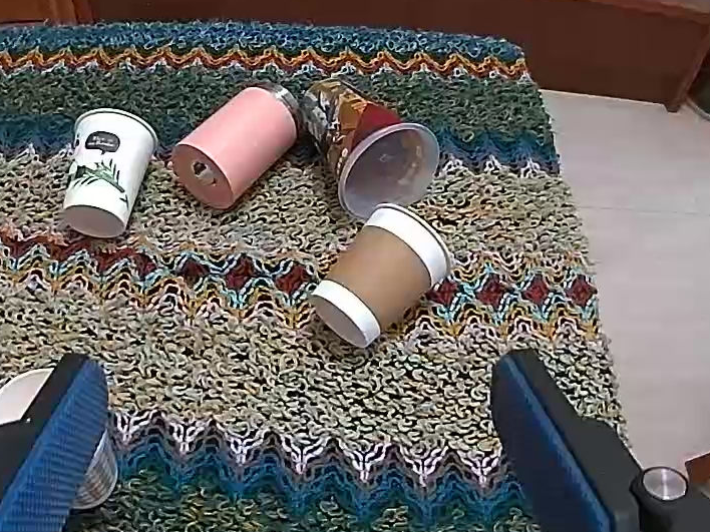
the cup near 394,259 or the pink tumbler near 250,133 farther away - The pink tumbler
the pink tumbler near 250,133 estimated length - 4.6 inches
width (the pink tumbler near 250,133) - 2.5 inches
